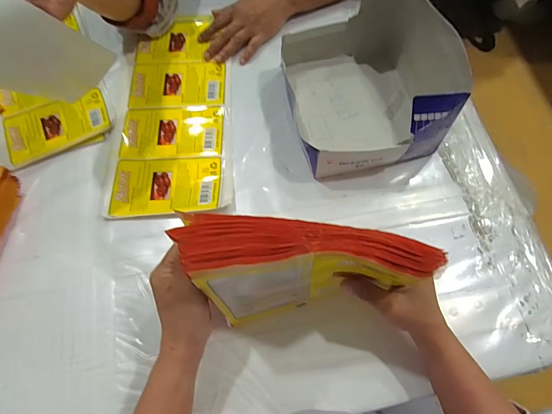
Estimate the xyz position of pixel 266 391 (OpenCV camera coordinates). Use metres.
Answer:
(-0.010, 0.199, 0.354)

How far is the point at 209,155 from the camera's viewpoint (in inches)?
18.91

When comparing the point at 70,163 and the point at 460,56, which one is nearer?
the point at 460,56

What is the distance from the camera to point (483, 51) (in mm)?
1455

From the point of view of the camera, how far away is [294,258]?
0.234 metres

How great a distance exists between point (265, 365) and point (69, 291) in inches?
9.74

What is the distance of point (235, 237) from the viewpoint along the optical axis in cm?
23.8

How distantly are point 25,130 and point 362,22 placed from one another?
0.498m

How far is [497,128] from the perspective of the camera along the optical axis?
1.479m

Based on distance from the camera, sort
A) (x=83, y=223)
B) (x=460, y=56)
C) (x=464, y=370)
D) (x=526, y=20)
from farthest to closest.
(x=526, y=20) → (x=83, y=223) → (x=460, y=56) → (x=464, y=370)

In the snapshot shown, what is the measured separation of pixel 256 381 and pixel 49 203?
1.154 ft

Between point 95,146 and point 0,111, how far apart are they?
0.521 ft

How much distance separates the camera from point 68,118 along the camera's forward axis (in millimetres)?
513

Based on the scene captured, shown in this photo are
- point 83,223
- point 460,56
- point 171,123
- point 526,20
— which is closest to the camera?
point 460,56

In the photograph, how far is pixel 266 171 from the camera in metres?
0.465

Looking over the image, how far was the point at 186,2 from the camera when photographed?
606 mm

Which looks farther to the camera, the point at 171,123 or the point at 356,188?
the point at 171,123

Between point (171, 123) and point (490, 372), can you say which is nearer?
point (490, 372)

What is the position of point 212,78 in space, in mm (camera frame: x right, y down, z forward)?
(-93, -189, 534)

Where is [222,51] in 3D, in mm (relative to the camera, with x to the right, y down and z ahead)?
(-78, -232, 541)

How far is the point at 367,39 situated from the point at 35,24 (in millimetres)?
413

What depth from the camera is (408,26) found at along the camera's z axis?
48.4cm

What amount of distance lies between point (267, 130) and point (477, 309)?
35.3cm
